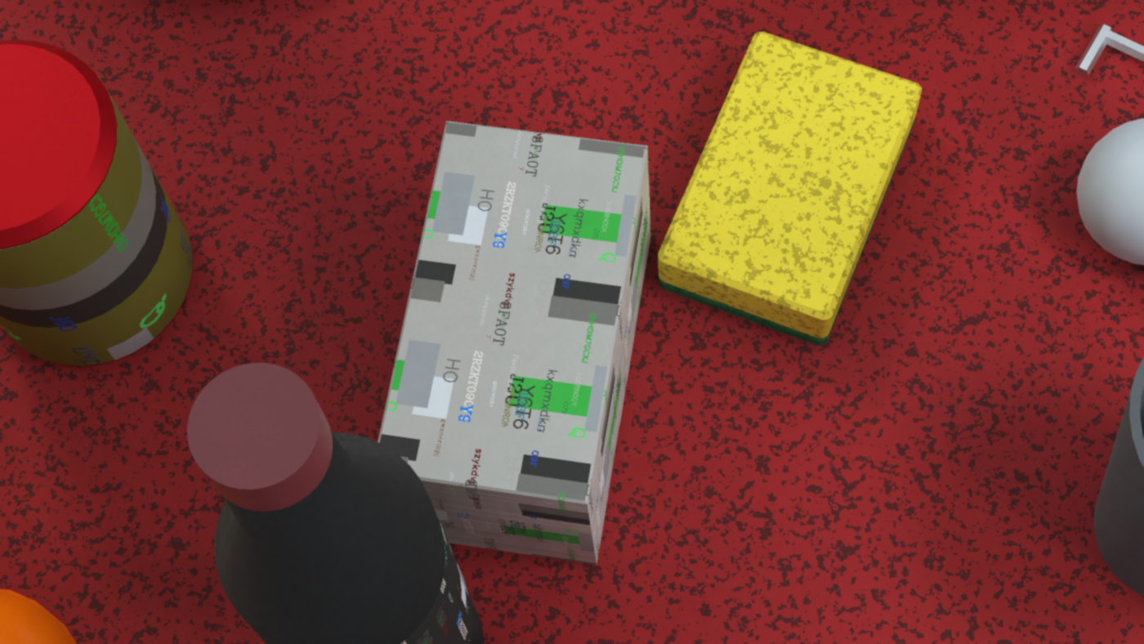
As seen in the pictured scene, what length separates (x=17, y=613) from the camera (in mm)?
599

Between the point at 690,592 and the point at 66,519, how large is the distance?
0.218 m

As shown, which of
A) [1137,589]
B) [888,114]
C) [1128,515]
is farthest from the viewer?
[888,114]

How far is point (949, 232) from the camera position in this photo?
68.8cm

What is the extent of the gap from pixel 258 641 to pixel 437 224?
155mm

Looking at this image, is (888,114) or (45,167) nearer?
(45,167)

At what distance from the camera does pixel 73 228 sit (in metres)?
0.595

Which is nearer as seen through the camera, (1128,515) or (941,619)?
(1128,515)

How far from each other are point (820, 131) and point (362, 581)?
27.1cm

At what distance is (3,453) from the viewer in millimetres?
675

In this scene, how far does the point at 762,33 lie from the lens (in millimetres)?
692

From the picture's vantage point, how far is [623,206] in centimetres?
61.8

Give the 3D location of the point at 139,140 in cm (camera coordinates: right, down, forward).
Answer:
(-16.3, -6.8, 72.0)

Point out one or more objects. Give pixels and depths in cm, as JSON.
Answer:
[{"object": "sponge", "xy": [788, 187], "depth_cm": 66.8}, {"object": "can", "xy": [80, 216], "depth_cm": 59.4}]

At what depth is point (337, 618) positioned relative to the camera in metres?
0.493

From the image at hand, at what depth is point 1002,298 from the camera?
2.223 feet

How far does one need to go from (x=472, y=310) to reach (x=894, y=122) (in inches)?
6.86

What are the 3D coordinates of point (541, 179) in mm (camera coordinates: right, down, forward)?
(-10, -47, 623)
